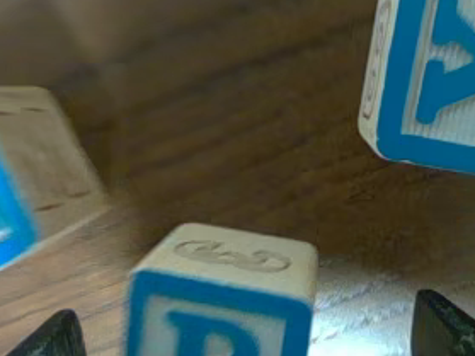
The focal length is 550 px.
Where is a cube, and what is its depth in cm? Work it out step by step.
Pixel: (222, 290)
Edge pixels: (129, 326), (305, 353)
Size in the image = √((305 - 129)² + (353 - 326)²) = 178 px
Real size ≈ 2.9 cm
Distance from the camera = focal length · real size / size in the image = 550 · 2.9 / 178 = 9.0 cm
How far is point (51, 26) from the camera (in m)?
0.119
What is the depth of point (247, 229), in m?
0.116
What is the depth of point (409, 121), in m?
0.079
